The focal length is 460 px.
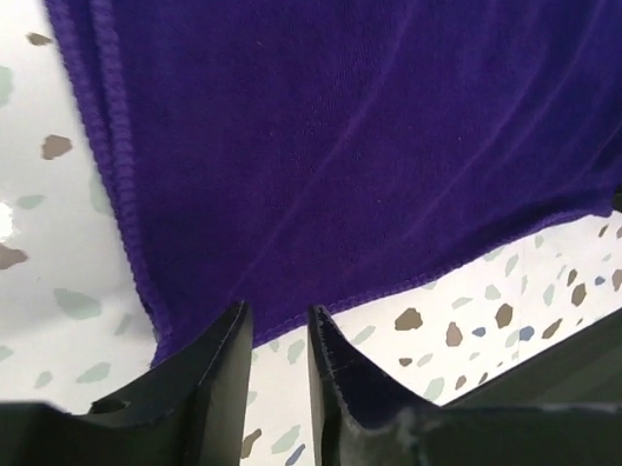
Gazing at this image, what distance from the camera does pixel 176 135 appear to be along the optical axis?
16.5 cm

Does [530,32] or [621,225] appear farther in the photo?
[621,225]

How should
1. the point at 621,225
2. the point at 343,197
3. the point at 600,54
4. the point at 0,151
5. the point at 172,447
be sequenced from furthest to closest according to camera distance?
1. the point at 621,225
2. the point at 600,54
3. the point at 343,197
4. the point at 0,151
5. the point at 172,447

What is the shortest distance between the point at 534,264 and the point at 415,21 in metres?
0.177

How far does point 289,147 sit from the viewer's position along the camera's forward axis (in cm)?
18.5

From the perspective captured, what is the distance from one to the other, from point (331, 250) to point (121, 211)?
3.61 inches

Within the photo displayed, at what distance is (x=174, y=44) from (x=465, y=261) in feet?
0.587

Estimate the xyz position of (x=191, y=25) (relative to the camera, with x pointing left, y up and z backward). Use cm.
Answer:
(4.1, 7.0, -15.4)

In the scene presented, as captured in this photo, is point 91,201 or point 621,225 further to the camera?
point 621,225

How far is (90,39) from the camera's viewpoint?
14.4 centimetres

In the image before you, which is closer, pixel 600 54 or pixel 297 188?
pixel 297 188

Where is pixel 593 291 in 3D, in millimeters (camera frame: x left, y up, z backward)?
(-202, -42, -330)

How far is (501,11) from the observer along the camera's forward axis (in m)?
0.205

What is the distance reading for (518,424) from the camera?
33 mm

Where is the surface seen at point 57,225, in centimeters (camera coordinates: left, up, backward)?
(9.2, 0.3, -16.4)

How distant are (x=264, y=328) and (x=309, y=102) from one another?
0.102 metres

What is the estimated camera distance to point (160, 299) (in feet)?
0.595

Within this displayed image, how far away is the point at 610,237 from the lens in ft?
1.035

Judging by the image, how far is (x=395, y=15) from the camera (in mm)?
183

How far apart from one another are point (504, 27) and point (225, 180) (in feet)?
0.475

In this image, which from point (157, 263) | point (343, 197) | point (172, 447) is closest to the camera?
point (172, 447)

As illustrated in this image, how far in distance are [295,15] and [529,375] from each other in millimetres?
294

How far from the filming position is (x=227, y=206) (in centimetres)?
18.3
